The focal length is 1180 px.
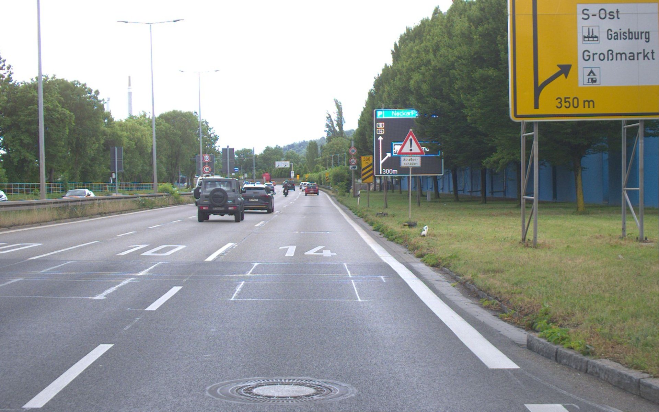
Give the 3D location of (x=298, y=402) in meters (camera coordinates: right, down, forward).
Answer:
(-0.20, 1.37, 8.04)

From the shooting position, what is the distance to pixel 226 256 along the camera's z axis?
23100 millimetres

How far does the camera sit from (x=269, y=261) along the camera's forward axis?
72.2 feet

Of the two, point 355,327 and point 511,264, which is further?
point 511,264

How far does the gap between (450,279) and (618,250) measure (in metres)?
3.89

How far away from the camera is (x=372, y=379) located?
8907 millimetres

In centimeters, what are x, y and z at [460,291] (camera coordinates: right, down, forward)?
(188, 126, 1662)

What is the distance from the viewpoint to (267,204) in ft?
189

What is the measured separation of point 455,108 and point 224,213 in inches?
600

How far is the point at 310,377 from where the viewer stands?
29.7ft

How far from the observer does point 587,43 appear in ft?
73.2

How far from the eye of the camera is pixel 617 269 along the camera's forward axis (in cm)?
1703

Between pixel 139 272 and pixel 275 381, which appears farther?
pixel 139 272

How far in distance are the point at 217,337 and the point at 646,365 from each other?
4.46m

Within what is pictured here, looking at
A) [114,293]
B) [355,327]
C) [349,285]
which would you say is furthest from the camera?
[349,285]

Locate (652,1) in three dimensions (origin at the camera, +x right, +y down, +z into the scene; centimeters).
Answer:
(618, -377, 2233)

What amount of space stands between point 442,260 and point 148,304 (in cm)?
852

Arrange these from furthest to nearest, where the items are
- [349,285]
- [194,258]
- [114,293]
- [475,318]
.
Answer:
[194,258] > [349,285] > [114,293] > [475,318]

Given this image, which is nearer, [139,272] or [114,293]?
[114,293]

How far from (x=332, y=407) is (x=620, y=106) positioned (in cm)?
1575

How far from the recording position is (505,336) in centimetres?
1163

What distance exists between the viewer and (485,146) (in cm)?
5460

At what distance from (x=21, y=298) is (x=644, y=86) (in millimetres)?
12956
